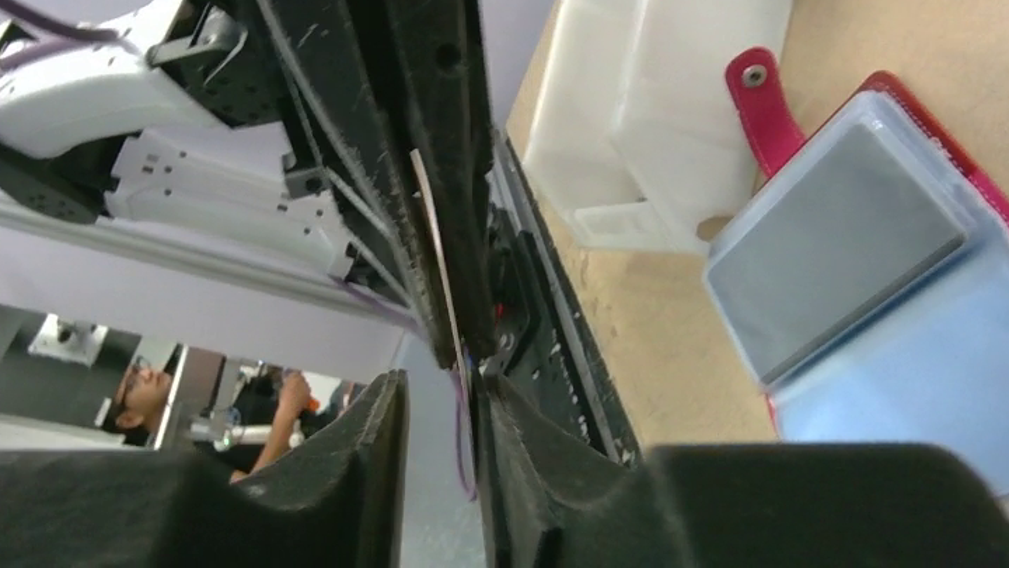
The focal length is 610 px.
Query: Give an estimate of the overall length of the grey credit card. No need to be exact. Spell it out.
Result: nine centimetres
